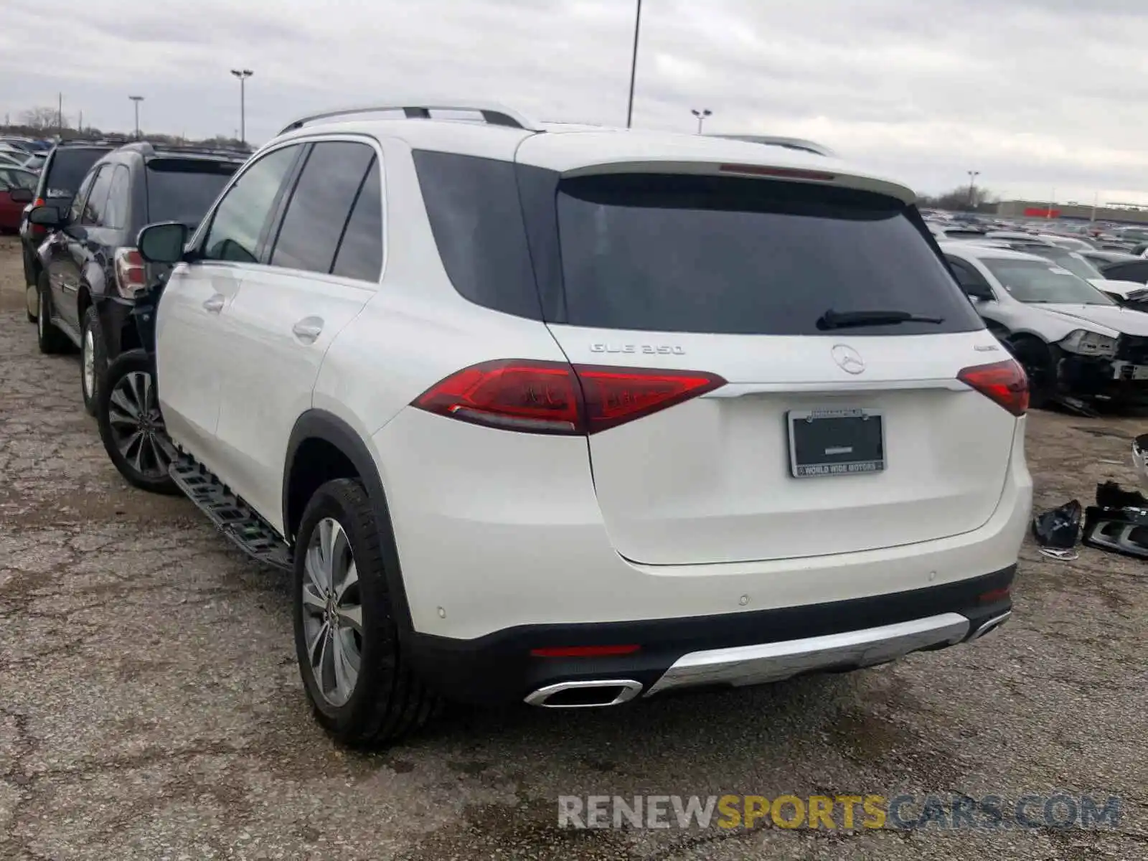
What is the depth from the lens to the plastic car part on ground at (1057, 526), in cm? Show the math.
Edges: (1070, 500), (1069, 560)
Actual size across the line of sight ≈ 31.1 cm
Size in pixels = sqrt((1070 - 1069)^2 + (560 - 500)^2) = 60 px
Focal length ≈ 1090 px
Depth = focal length * actual size / size in pixels = 1090 * 31.1 / 60 = 565.0 cm
